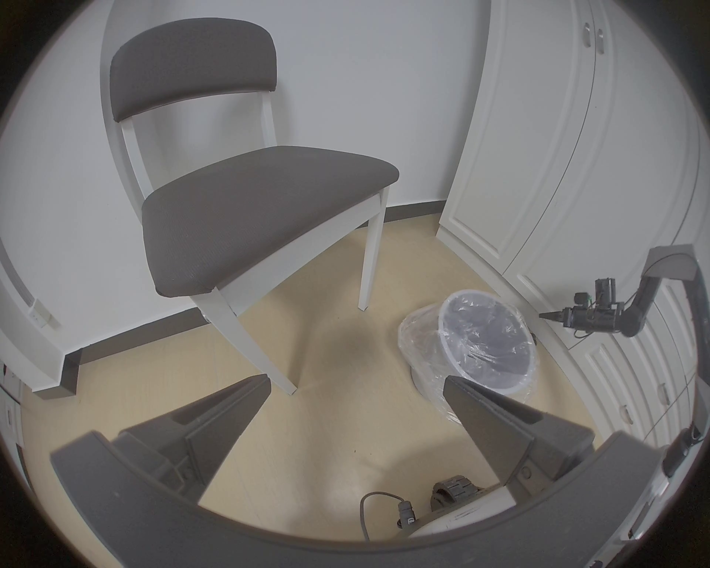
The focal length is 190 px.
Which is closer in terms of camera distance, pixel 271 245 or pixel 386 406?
pixel 271 245

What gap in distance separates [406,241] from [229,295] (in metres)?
0.857

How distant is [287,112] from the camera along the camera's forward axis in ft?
1.515

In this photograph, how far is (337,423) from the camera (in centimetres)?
39.9

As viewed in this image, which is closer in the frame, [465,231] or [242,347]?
[242,347]

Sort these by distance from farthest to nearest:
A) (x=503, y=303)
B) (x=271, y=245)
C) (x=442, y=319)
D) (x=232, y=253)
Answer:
(x=503, y=303) → (x=442, y=319) → (x=271, y=245) → (x=232, y=253)

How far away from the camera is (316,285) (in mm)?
684

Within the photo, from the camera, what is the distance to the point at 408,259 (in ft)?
2.683

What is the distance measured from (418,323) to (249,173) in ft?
1.317

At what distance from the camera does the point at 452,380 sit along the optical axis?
80 mm

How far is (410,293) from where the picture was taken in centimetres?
69.1

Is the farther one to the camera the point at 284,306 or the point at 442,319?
the point at 284,306

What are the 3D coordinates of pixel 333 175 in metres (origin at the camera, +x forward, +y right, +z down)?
(0.243, -0.029, -0.152)

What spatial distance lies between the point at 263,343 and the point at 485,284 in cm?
90.3

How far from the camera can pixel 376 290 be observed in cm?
68.9

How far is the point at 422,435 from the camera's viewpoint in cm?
38.4

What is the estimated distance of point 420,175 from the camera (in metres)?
0.878

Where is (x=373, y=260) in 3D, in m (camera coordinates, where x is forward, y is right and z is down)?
(0.466, 0.046, -0.060)

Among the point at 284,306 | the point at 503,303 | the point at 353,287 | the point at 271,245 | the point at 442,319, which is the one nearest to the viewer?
the point at 271,245

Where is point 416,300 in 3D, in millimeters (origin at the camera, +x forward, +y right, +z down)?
(671, 224, 56)

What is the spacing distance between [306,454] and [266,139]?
0.809m

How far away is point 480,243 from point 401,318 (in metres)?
0.487

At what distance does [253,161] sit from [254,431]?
602 mm
